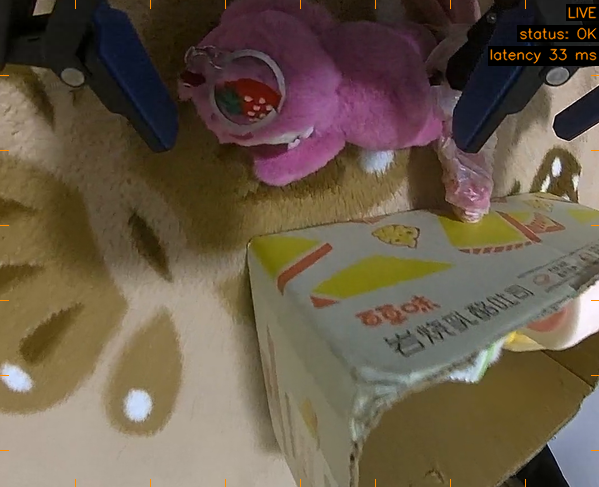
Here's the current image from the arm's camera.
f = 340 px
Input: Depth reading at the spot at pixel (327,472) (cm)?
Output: 9.3
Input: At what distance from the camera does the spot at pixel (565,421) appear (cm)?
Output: 17.3
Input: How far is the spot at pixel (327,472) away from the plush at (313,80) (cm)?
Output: 12.5
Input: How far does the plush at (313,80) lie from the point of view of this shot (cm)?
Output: 10.0
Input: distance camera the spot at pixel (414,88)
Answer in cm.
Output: 11.6
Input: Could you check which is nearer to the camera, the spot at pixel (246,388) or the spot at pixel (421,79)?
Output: spot at pixel (421,79)
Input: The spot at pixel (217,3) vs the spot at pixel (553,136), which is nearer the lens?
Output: spot at pixel (217,3)
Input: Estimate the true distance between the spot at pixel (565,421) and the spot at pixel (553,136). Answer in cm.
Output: 23.0
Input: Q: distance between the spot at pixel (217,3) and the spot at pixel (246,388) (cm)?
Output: 20.4
